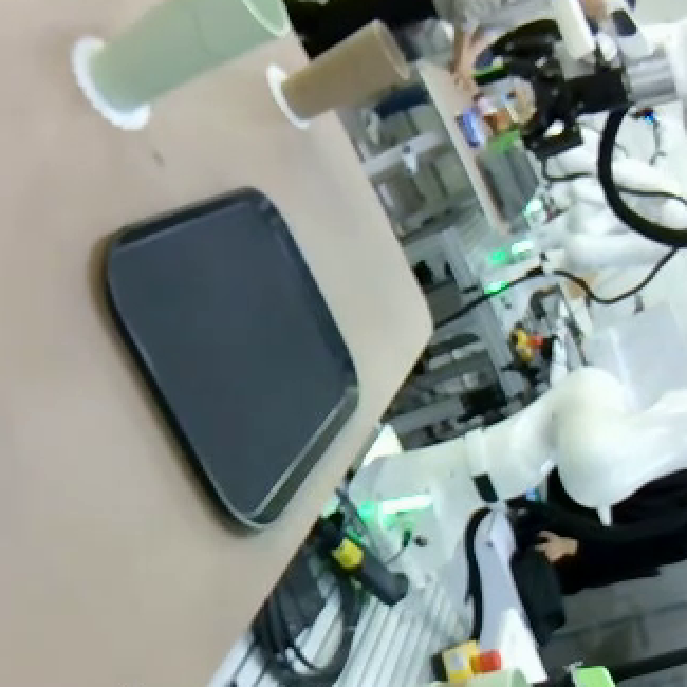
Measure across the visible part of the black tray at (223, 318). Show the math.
Physical size ≈ 26.1 cm
Edge pixels: (171, 213), (303, 478)
Size in pixels = sqrt((303 - 171)^2 + (478 - 213)^2) = 296 px
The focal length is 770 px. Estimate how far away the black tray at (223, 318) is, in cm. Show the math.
Depth = focal length * physical size / size in pixels = 770 * 26.1 / 296 = 67.9 cm
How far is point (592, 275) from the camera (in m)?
2.41
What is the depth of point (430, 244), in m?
2.63
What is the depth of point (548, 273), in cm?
243.5
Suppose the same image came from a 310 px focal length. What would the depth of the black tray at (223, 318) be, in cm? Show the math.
Depth = focal length * physical size / size in pixels = 310 * 26.1 / 296 = 27.3 cm
